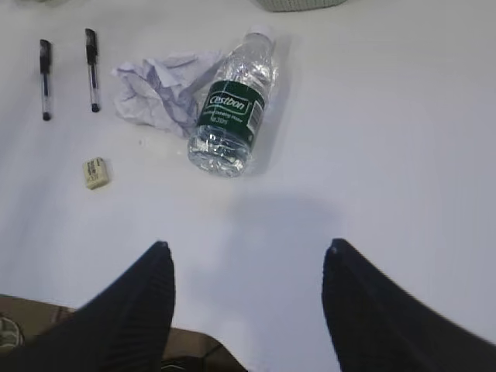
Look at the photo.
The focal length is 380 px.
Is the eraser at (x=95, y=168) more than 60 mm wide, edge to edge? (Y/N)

N

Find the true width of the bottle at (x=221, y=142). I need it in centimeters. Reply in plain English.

The estimated width of the bottle at (x=221, y=142) is 6 cm.

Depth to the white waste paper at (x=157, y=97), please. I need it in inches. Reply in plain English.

From where the picture was taken, the white waste paper at (x=157, y=97) is about 15 in away.

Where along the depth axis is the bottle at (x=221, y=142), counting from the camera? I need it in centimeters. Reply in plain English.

Seen from the camera, the bottle at (x=221, y=142) lies at a depth of 35 cm.

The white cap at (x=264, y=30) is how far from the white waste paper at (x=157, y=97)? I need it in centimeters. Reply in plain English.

The estimated distance from the white cap at (x=264, y=30) to the white waste paper at (x=157, y=97) is 14 cm.

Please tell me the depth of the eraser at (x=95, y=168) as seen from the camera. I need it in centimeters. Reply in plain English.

The eraser at (x=95, y=168) sits 43 cm from the camera.

